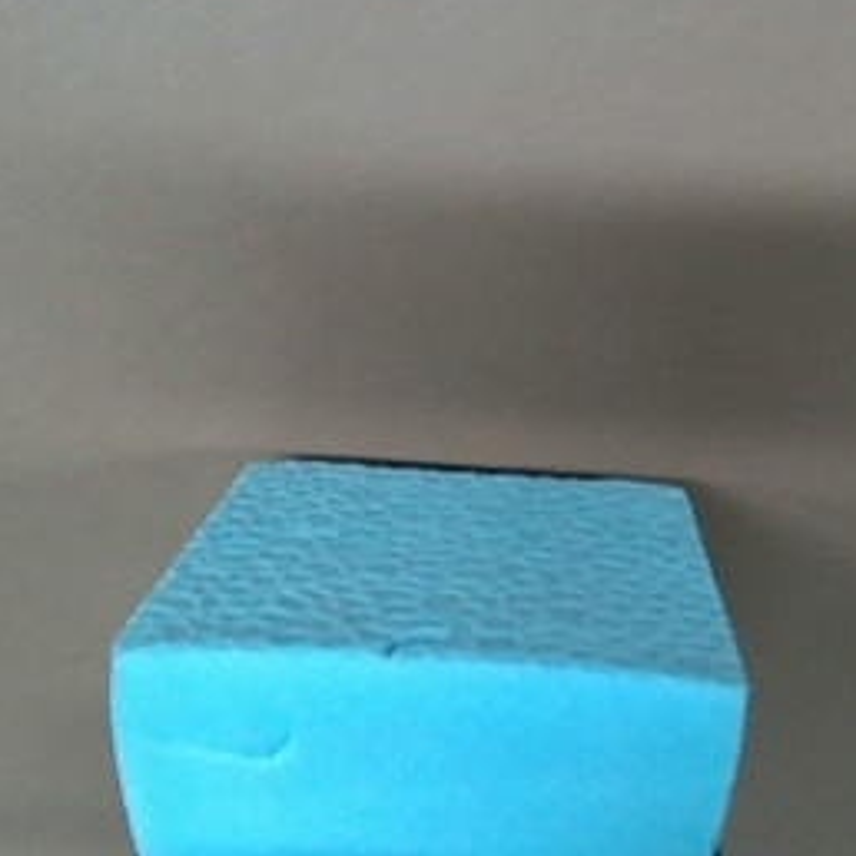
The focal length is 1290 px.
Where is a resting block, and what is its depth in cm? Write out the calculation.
Pixel: (432, 705)
Edges: (127, 814), (721, 826)
Apparent span = sqrt((721 - 127)^2 + (826 - 814)^2) = 594 px
Physical span ≈ 5.6 cm
Depth = focal length * physical span / apparent span = 1290 * 5.6 / 594 = 12.2 cm
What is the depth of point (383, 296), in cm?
18.5
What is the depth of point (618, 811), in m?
0.121
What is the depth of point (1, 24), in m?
0.175
